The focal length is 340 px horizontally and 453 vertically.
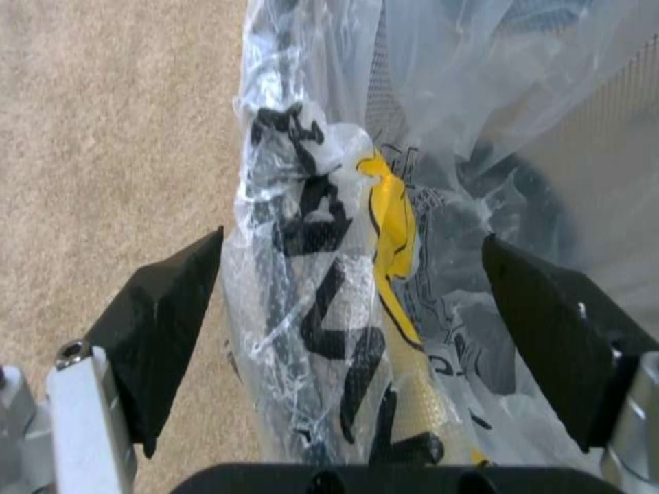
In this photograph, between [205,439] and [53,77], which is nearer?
[205,439]

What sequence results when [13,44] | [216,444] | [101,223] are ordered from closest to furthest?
1. [216,444]
2. [101,223]
3. [13,44]

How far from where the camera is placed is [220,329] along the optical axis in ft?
1.105

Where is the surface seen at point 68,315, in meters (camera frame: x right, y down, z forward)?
(-0.279, 0.053, 0.350)

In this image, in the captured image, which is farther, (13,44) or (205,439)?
(13,44)

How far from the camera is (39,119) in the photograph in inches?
15.15

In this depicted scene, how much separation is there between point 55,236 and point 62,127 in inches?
3.79

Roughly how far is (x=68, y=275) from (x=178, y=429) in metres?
0.179

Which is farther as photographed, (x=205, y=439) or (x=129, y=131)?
(x=129, y=131)

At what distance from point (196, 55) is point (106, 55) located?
0.372 feet

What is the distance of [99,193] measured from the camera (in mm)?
363

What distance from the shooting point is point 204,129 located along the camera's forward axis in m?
0.359

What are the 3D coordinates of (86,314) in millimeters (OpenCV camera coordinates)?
(-258, 52, 348)

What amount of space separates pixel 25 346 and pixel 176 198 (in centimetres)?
20.2

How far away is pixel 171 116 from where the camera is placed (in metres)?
0.365

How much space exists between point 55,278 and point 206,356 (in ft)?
0.616

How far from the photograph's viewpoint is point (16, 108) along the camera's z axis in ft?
1.282

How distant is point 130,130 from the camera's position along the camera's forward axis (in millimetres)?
369

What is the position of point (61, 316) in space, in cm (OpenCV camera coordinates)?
(-28.7, 5.4, 35.1)

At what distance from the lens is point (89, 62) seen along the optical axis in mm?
387

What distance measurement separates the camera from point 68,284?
1.163ft

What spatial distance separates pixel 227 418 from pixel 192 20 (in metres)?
0.331

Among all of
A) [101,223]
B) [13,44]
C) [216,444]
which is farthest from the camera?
[13,44]
